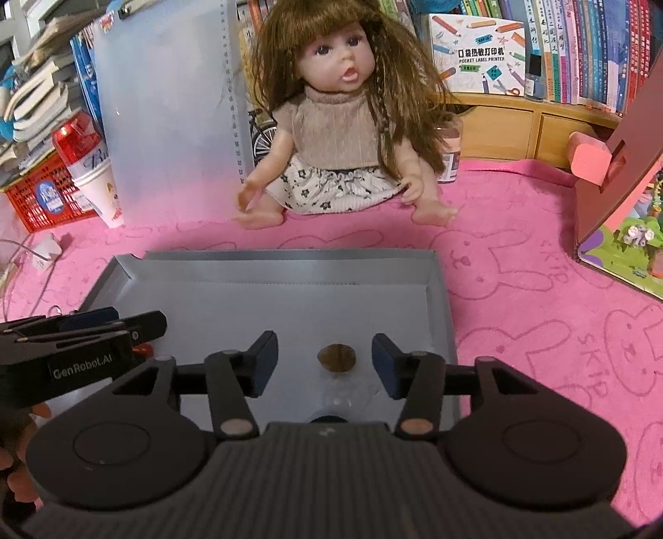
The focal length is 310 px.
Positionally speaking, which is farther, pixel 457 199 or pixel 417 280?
pixel 457 199

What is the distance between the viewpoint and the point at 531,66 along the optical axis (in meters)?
0.251

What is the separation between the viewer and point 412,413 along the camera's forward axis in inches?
2.42

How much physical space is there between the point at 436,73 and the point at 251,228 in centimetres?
24.9

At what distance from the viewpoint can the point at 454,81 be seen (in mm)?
286

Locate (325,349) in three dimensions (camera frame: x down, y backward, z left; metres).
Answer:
(0.053, -0.188, 0.002)

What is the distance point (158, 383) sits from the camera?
0.227ft

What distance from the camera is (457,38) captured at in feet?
0.826

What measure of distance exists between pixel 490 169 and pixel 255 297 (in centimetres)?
30.9

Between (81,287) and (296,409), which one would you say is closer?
(296,409)

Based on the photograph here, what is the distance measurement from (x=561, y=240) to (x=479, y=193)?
10.6 cm

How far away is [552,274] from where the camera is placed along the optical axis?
8.44 inches

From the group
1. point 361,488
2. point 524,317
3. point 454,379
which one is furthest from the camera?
point 524,317

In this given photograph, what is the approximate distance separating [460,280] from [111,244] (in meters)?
0.424

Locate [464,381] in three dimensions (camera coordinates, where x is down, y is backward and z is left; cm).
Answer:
(3.5, -8.2, -4.1)

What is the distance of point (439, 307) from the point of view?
18.2 cm

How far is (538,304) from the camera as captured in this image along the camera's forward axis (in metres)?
0.199

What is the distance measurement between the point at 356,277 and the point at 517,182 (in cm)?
24.4

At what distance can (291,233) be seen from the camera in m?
0.297

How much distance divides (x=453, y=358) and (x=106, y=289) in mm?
305

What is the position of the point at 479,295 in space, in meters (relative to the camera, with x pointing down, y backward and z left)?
(0.024, -0.215, -0.115)

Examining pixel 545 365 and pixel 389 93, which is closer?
pixel 545 365

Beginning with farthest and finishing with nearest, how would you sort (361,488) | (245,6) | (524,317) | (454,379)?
(245,6) → (524,317) → (454,379) → (361,488)
